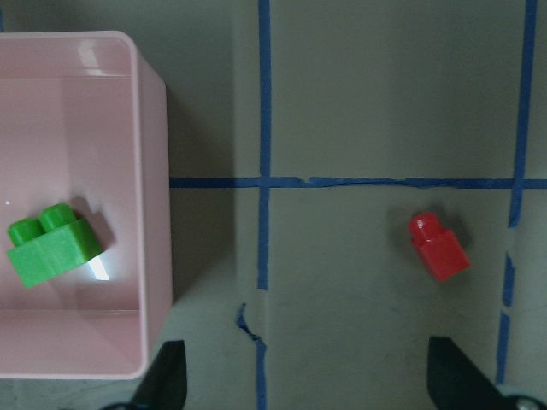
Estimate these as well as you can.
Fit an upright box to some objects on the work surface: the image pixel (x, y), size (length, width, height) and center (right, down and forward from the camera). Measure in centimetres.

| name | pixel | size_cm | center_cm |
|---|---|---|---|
| red toy block | [438, 248] | [5.9, 3.5, 3.1] | [14.4, 3.5, 35.9] |

